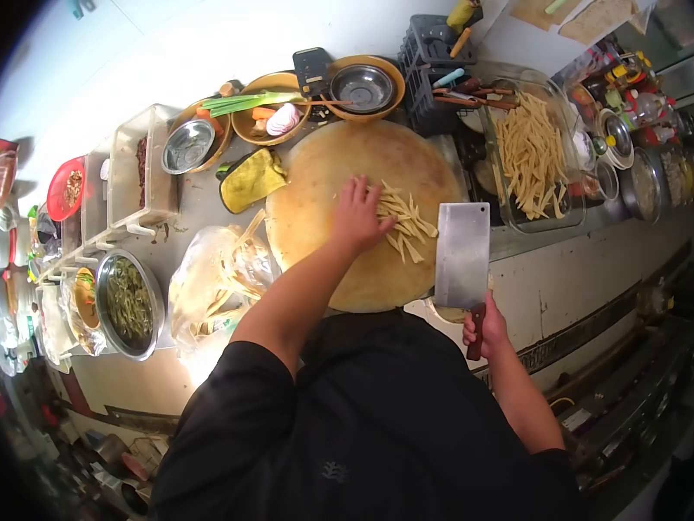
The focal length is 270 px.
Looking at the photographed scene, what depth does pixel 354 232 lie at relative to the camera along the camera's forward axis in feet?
1.53

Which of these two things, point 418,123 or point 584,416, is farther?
point 584,416

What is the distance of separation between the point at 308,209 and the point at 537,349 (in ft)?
5.57

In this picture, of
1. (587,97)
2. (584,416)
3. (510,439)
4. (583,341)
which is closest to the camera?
(510,439)

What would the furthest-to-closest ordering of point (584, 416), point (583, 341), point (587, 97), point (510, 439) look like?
1. point (583, 341)
2. point (584, 416)
3. point (587, 97)
4. point (510, 439)

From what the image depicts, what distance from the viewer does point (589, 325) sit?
1.31 m

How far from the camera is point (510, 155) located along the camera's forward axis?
0.43m

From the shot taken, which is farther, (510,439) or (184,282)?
(184,282)

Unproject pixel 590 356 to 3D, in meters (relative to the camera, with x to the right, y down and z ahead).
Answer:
(1.890, 0.776, 1.338)

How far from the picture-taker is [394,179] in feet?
1.81

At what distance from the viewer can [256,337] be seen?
275 mm

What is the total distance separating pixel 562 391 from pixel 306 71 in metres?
2.20

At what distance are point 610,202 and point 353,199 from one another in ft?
2.95

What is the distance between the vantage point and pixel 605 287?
4.233 ft

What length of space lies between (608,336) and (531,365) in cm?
96.4

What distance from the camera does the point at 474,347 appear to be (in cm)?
48.3

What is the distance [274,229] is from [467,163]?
449 millimetres

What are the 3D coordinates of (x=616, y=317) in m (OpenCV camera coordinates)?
(2.276, 0.501, 1.343)

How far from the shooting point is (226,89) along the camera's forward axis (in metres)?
0.47

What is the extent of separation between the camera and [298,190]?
0.56 metres

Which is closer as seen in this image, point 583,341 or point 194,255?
point 194,255

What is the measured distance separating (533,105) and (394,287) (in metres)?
0.55

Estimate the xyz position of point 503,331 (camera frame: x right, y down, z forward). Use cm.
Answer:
(29.8, 14.0, 43.6)
